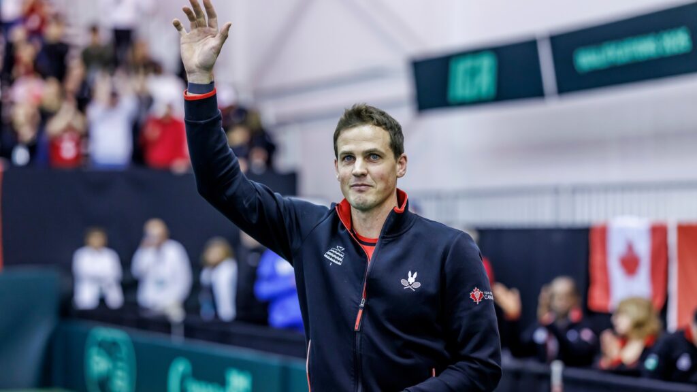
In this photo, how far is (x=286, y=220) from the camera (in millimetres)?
3205

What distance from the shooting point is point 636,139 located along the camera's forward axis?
1135 cm

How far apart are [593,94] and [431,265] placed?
9.30 meters

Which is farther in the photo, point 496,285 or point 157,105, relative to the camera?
point 157,105

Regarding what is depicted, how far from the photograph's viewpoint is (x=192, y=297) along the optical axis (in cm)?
1380

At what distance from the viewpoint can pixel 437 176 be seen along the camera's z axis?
14.2 meters

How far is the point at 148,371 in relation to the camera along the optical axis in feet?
30.4

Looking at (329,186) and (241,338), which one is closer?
(241,338)

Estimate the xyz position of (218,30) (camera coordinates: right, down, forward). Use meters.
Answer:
(-0.42, -0.53, 3.05)

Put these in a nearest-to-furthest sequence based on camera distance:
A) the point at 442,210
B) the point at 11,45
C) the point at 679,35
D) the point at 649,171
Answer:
1. the point at 679,35
2. the point at 649,171
3. the point at 442,210
4. the point at 11,45

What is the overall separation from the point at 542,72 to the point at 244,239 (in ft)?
13.3

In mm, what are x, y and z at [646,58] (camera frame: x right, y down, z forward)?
(3022, -1389, 9562)

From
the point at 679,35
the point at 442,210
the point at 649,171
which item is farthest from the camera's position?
the point at 442,210

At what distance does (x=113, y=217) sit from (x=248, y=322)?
4.97m

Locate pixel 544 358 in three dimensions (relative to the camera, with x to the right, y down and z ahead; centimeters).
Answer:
(174, 144, 837)

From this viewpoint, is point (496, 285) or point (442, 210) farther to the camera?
point (442, 210)

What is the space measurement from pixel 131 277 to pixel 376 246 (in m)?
11.3

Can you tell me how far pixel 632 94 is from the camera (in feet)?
37.3

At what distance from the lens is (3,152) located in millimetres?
13445

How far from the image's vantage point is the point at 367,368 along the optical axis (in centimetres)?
293

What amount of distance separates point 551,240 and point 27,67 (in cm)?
910

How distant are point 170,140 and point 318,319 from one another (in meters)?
11.8

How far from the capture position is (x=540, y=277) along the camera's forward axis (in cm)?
1077
